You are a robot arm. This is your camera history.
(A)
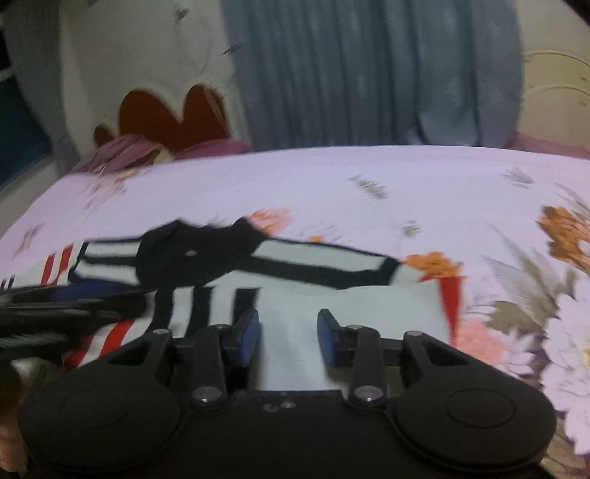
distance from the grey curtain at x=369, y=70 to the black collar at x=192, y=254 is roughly 135 cm
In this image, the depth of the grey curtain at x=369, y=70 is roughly 112 cm.
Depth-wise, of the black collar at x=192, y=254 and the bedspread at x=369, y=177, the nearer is the black collar.
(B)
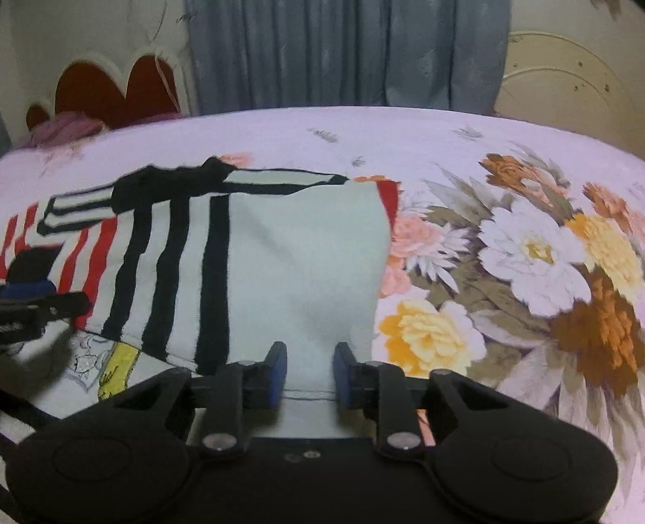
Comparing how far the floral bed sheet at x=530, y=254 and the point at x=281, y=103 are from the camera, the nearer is the floral bed sheet at x=530, y=254.
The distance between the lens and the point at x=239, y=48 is 122 cm.
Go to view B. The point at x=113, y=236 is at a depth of 24 cm.
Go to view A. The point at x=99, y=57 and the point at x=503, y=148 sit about 287 cm from each other.
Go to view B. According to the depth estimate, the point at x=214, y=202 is 26 cm from the camera.
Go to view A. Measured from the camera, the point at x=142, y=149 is 138 cm away.
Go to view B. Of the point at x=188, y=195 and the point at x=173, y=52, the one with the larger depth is the point at x=173, y=52.
